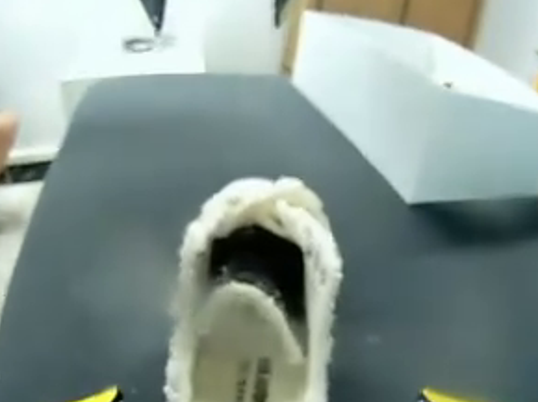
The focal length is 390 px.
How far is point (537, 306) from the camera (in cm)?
33.5
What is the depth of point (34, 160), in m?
1.500
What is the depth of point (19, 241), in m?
1.319
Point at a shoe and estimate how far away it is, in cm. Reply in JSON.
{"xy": [262, 265], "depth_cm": 22.9}
